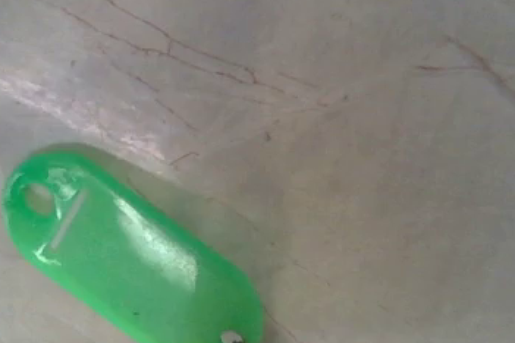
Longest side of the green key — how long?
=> Measured end to end, the green key is approximately 4.5cm.
